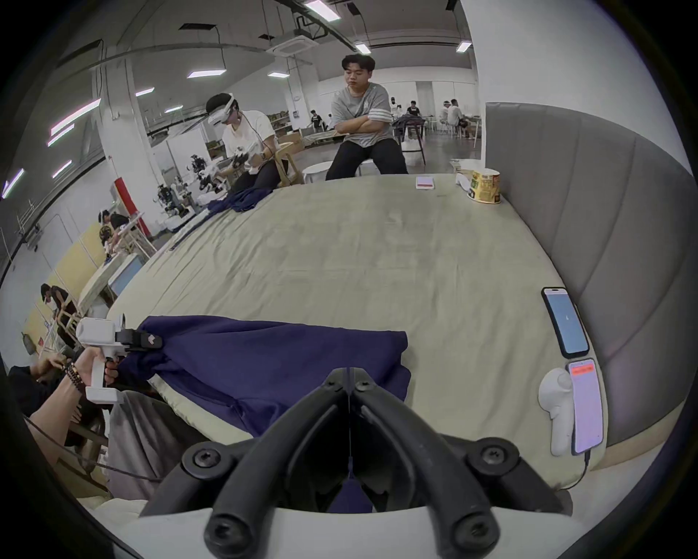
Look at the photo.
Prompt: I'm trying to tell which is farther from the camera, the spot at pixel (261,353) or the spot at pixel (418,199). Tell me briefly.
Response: That would be the spot at pixel (418,199).

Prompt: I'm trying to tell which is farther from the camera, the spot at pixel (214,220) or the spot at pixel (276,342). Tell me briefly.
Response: That would be the spot at pixel (214,220).

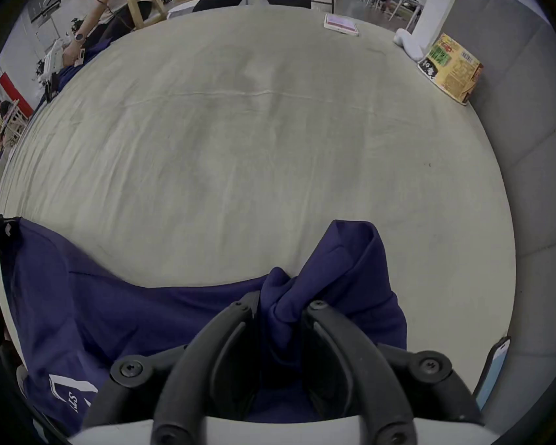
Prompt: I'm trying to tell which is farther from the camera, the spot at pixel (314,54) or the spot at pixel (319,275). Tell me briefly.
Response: That would be the spot at pixel (314,54).

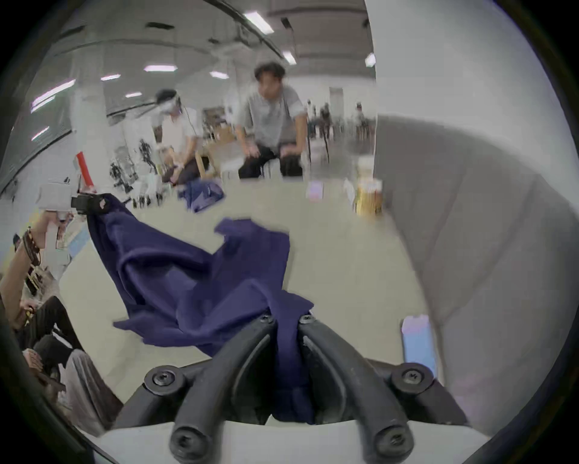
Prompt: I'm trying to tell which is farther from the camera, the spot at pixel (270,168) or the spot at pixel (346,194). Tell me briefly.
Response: That would be the spot at pixel (270,168).

